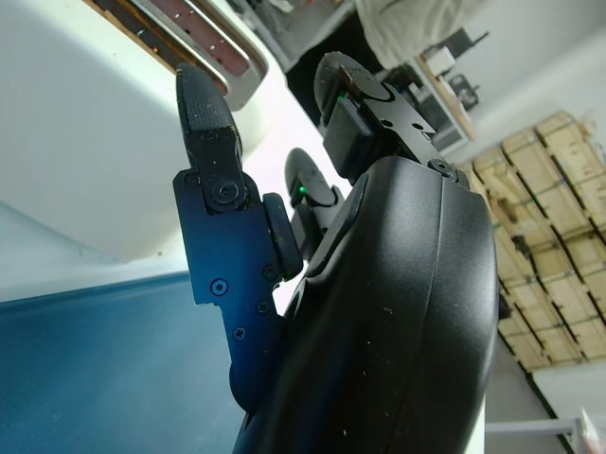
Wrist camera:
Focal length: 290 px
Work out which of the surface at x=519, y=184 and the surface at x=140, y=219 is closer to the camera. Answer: surface at x=140, y=219
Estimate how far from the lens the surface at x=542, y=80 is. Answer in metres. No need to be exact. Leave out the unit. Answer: 2.5
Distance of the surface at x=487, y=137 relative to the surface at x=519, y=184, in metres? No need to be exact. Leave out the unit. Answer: 0.5
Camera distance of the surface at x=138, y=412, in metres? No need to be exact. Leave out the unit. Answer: 0.2
